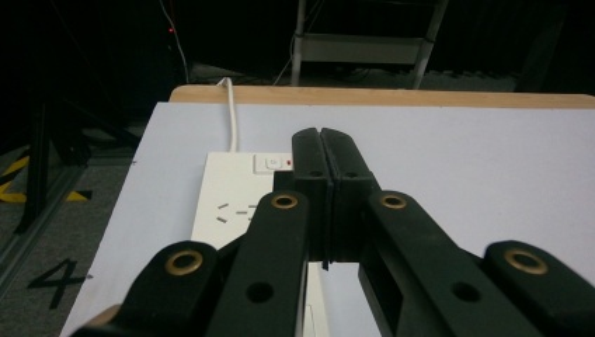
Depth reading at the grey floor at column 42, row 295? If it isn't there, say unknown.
around 0.864 m

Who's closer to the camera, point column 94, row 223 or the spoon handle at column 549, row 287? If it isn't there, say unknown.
unknown

